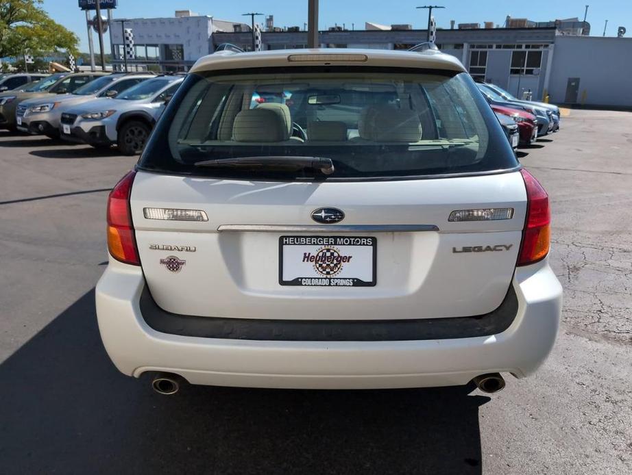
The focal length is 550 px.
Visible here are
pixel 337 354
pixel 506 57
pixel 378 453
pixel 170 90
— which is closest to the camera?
pixel 337 354

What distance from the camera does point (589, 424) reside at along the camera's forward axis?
285 centimetres

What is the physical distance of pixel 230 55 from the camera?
274 cm

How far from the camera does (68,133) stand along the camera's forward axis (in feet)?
39.8

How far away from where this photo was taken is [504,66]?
145 feet

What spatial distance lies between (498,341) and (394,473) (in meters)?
0.78

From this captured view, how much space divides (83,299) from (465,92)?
3313mm

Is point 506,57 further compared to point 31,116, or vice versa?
point 506,57

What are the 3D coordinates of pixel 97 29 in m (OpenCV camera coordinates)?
(-11.62, -11.11, 29.41)

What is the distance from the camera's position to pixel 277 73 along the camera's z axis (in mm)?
2625

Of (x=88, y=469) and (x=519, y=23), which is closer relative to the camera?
(x=88, y=469)

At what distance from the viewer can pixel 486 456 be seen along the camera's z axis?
103 inches

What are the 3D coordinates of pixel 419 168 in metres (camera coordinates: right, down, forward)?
(0.44, -0.29, 2.33)

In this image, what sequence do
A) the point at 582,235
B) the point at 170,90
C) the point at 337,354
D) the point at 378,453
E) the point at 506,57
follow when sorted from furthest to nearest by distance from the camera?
the point at 506,57
the point at 170,90
the point at 582,235
the point at 378,453
the point at 337,354

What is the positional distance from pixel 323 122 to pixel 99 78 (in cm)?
1438

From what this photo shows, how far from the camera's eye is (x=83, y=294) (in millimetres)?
4484

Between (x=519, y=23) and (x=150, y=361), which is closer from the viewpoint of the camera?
(x=150, y=361)

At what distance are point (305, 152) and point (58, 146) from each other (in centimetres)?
1318

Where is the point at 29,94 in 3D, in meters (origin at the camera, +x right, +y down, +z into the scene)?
(-8.14, -4.06, 15.71)

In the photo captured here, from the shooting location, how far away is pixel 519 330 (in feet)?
7.56

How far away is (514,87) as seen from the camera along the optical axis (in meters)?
44.4

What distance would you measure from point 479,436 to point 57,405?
2.23 metres

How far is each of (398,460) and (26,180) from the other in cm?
875
